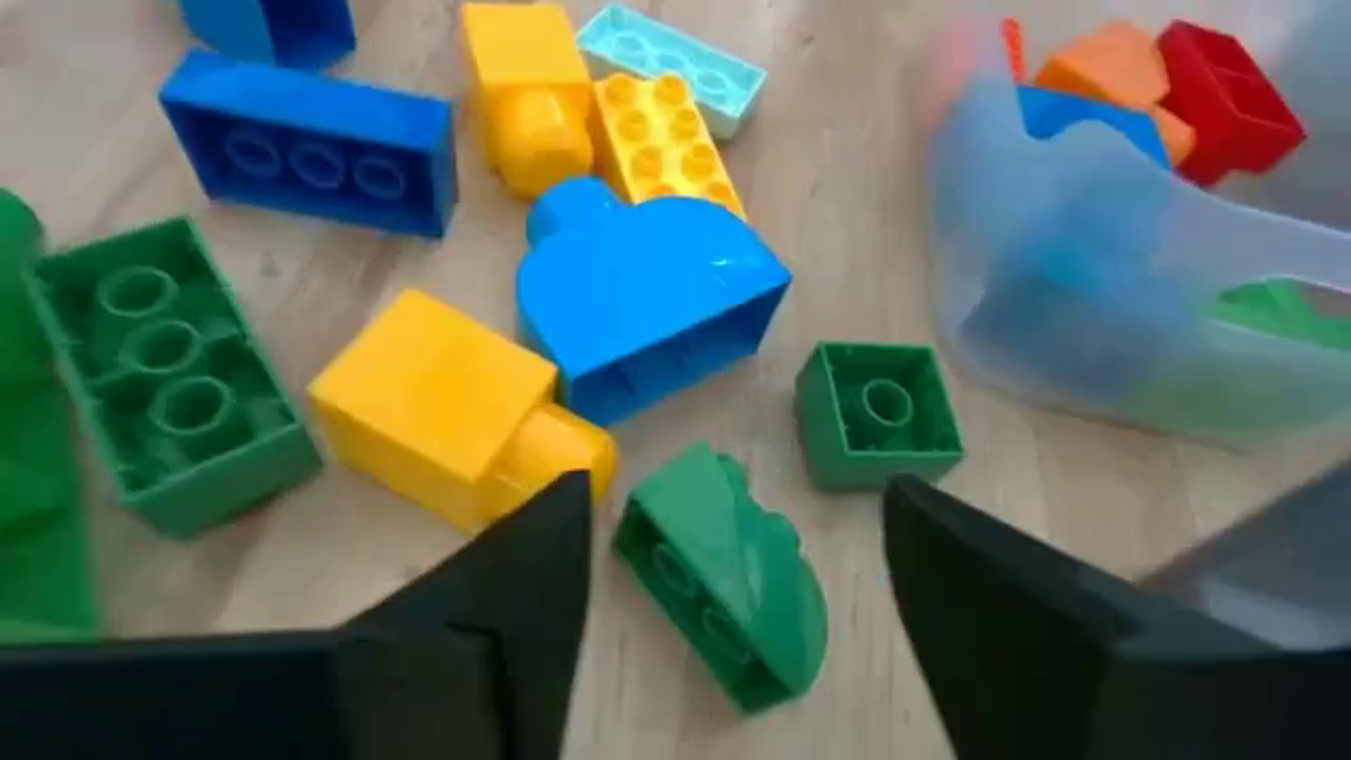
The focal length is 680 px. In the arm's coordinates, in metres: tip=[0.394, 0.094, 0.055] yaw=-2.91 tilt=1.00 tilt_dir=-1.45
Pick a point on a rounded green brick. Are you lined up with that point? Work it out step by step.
Rounded green brick: at (727, 571)
Where the gripper would land if lowered vertically: (717, 551)
Error right in the image ~ 0.001 m
Error up in the image ~ -0.003 m
Image right, in the arm's axes = (cos(yaw), sin(yaw)) = (cos(-2.91), sin(-2.91)) = (-0.973, -0.230)
Image up, in the arm's axes = (-sin(yaw), cos(yaw)) = (0.230, -0.973)
Move = error right * image right + error up * image up = 0.001 * (-0.973, -0.230) + (-0.003) * (0.230, -0.973) = (-0.002, 0.003) m
Target = tip + move = (0.394, 0.094) + (-0.002, 0.003) = (0.392, 0.097) m
Distance to move = sqrt((-0.002)**2 + 0.003**2) = 0.004 m
Lined up (within 0.02 m)? 0.004 < 0.02, so yes
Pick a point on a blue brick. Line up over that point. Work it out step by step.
Blue brick: at (642, 286)
Where the gripper would land if lowered vertically: (717, 551)
Error right in the image ~ -0.017 m
Error up in the image ~ 0.059 m
Image right, in the arm's axes = (cos(yaw), sin(yaw)) = (cos(-2.91), sin(-2.91)) = (-0.973, -0.230)
Image up, in the arm's axes = (-sin(yaw), cos(yaw)) = (0.230, -0.973)
Move = error right * image right + error up * image up = -0.017 * (-0.973, -0.230) + 0.059 * (0.230, -0.973) = (0.030, -0.053) m
Target = tip + move = (0.394, 0.094) + (0.030, -0.053) = (0.424, 0.041) m
Distance to move = sqrt(0.030**2 + (-0.053)**2) = 0.061 m
Lined up already (within 0.02 m)? 0.061 >= 0.02, so no
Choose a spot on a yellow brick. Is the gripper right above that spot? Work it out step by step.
Yellow brick: at (442, 412)
Where the gripper would land if lowered vertically: (717, 551)
Error right in the image ~ -0.054 m
Error up in the image ~ 0.024 m
Image right, in the arm's axes = (cos(yaw), sin(yaw)) = (cos(-2.91), sin(-2.91)) = (-0.973, -0.230)
Image up, in the arm's axes = (-sin(yaw), cos(yaw)) = (0.230, -0.973)
Move = error right * image right + error up * image up = -0.054 * (-0.973, -0.230) + 0.024 * (0.230, -0.973) = (0.058, -0.011) m
Target = tip + move = (0.394, 0.094) + (0.058, -0.011) = (0.452, 0.083) m
Distance to move = sqrt(0.058**2 + (-0.011)**2) = 0.059 m
Lined up (within 0.02 m)? 0.059 >= 0.02, so no
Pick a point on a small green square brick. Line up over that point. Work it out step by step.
Small green square brick: at (881, 406)
Where the gripper would land if lowered vertically: (717, 551)
Error right in the image ~ 0.045 m
Error up in the image ~ 0.045 m
Image right, in the arm's axes = (cos(yaw), sin(yaw)) = (cos(-2.91), sin(-2.91)) = (-0.973, -0.230)
Image up, in the arm's axes = (-sin(yaw), cos(yaw)) = (0.230, -0.973)
Move = error right * image right + error up * image up = 0.045 * (-0.973, -0.230) + 0.045 * (0.230, -0.973) = (-0.033, -0.054) m
Target = tip + move = (0.394, 0.094) + (-0.033, -0.054) = (0.361, 0.040) m
Distance to move = sqrt((-0.033)**2 + (-0.054)**2) = 0.063 m
Lined up already (within 0.02 m)? 0.063 >= 0.02, so no
